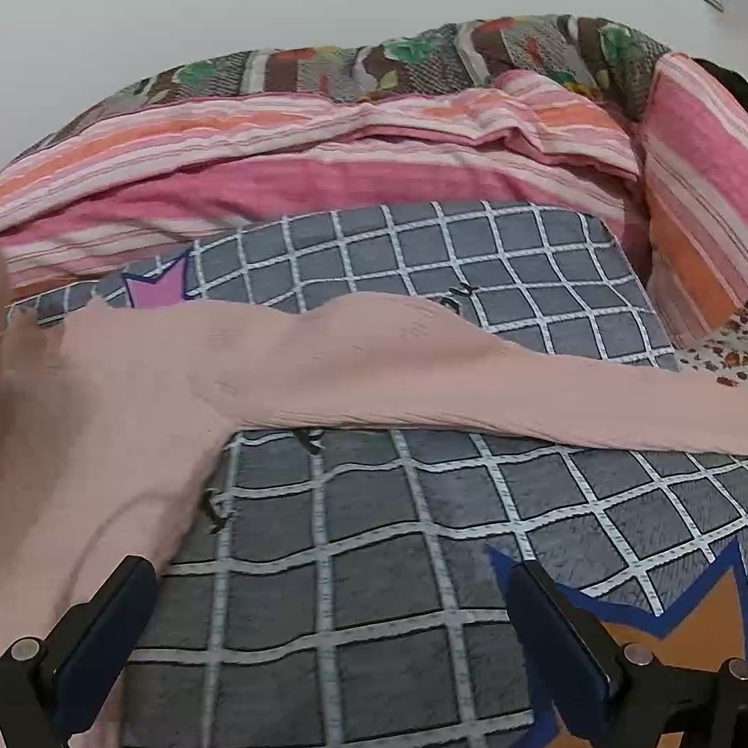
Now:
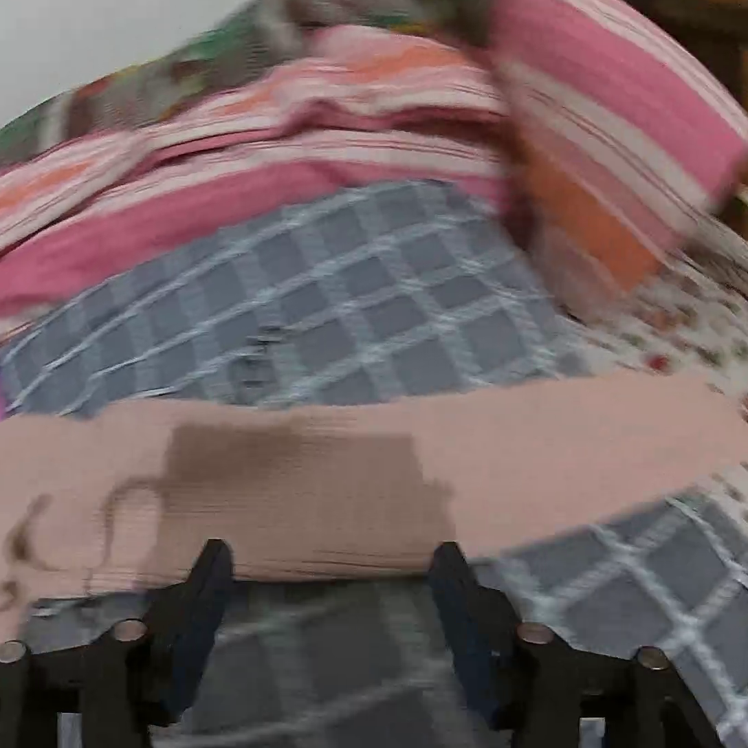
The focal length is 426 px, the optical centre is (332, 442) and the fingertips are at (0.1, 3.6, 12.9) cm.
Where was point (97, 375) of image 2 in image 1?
[306, 282]
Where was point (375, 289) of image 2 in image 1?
[543, 277]
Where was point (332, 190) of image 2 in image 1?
[511, 199]
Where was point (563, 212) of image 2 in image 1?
[674, 259]
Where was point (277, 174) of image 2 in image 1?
[472, 174]
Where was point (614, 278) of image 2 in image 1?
[704, 317]
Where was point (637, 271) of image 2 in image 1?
[722, 316]
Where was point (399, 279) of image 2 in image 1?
[560, 275]
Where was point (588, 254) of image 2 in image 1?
[688, 295]
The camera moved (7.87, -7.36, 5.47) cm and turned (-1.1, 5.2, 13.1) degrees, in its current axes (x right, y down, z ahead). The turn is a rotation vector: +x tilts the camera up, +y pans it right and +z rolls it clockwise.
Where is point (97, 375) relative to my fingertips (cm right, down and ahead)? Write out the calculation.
Same point in image 1: (306, 282)
Lens distortion: too large to triangulate
Estimated depth ≈ 25.6 cm
Right of the camera ≈ -16.0 cm
Down from the camera ≈ -4.6 cm
Offset = (right, down, depth) − fingertips = (-16.0, -4.6, 25.6) − (0.1, 3.6, 12.9) = (-16.1, -8.2, 12.7) cm
Between the fingers? no
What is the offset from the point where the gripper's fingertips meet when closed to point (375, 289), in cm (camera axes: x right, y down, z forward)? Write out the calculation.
Same point in image 1: (543, 277)
Lens distortion: too large to triangulate
Estimated depth ≈ 24.0 cm
Right of the camera ≈ 2.5 cm
Down from the camera ≈ -9.1 cm
Offset = (right, down, depth) − fingertips = (2.5, -9.1, 24.0) − (0.1, 3.6, 12.9) = (2.4, -12.7, 11.1) cm
Between the fingers? no
